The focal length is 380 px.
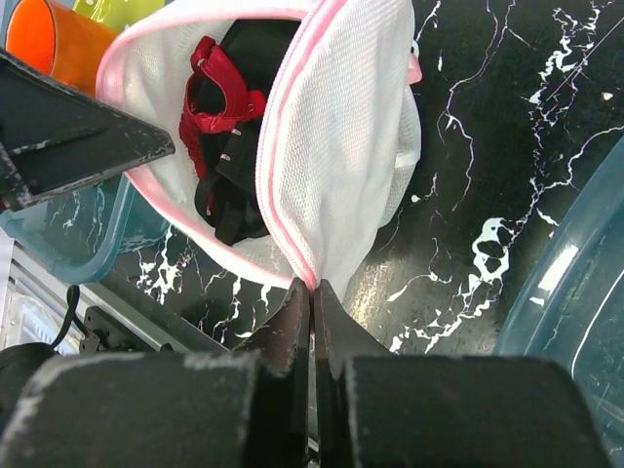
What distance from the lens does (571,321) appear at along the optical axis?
232 millimetres

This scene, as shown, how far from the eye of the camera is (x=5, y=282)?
0.579 meters

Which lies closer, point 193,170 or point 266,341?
point 266,341

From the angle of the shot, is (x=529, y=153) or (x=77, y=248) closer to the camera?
(x=529, y=153)

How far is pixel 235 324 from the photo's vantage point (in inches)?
14.32

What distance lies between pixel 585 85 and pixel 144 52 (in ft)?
0.826

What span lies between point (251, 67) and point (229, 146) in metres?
0.048

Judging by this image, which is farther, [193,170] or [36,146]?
[193,170]

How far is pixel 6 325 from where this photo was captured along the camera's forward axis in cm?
58.2

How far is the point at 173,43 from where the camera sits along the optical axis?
0.671 ft

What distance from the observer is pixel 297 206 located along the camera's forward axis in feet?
0.407

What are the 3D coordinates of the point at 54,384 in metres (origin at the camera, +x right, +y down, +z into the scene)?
(-0.022, 0.012, 0.032)

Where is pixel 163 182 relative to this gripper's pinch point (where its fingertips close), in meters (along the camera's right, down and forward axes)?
(-0.087, -0.051, 0.071)

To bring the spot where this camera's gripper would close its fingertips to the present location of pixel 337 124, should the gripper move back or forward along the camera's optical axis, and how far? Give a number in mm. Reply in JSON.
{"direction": "back", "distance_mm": 20}

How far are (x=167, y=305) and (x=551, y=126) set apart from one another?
381 mm

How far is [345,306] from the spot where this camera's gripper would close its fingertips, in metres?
0.163

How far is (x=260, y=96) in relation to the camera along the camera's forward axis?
0.227 m

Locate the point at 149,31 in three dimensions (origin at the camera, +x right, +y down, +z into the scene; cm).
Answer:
(-8.1, -10.1, 18.5)

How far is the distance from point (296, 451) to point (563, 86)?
0.260 m

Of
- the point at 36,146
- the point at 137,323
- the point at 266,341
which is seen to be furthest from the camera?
the point at 137,323

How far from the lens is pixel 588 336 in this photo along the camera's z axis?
22.8 cm

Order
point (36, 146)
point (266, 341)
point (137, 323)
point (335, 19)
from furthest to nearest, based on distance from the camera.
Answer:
1. point (137, 323)
2. point (36, 146)
3. point (335, 19)
4. point (266, 341)

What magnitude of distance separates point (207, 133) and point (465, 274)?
19.3 cm

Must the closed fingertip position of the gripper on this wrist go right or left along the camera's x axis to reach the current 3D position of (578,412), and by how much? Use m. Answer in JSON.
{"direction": "right", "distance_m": 0.023}

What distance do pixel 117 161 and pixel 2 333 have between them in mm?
580

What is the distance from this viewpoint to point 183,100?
229 millimetres

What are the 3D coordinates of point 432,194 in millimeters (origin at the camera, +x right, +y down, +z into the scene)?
(83, -31, 271)
